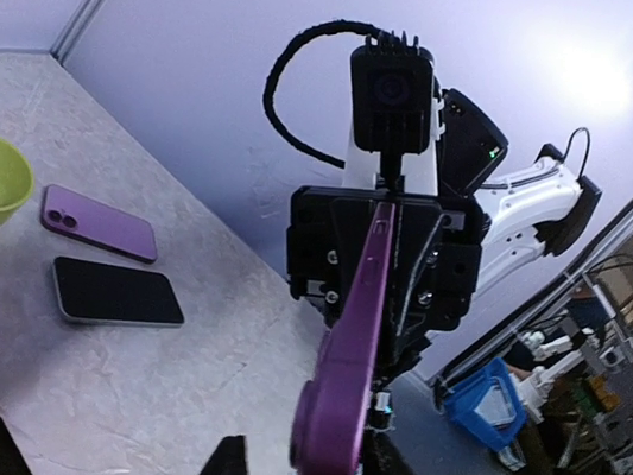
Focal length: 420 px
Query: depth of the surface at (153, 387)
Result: Depth: 13.5 inches.
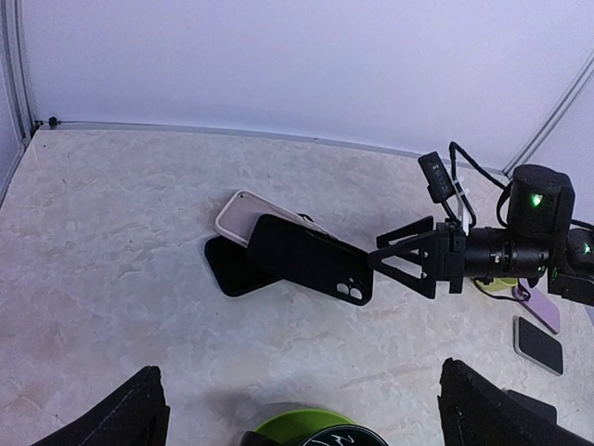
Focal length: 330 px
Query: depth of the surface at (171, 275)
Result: Depth: 13.4 inches.
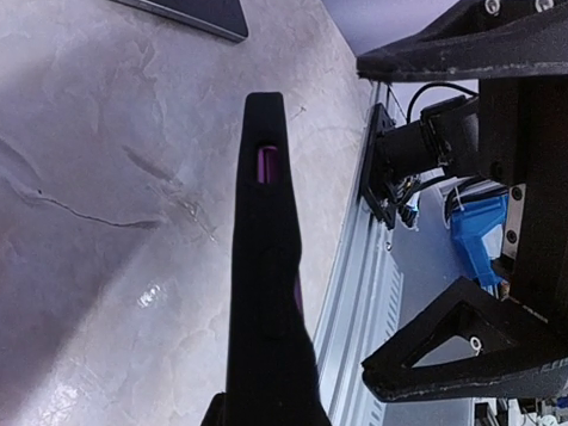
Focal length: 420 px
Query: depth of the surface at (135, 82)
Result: Depth: 8.5 inches.
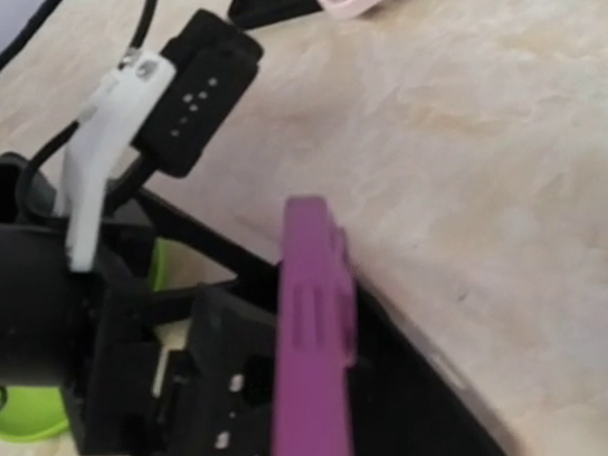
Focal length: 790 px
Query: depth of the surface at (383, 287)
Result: Depth: 13.0 inches.
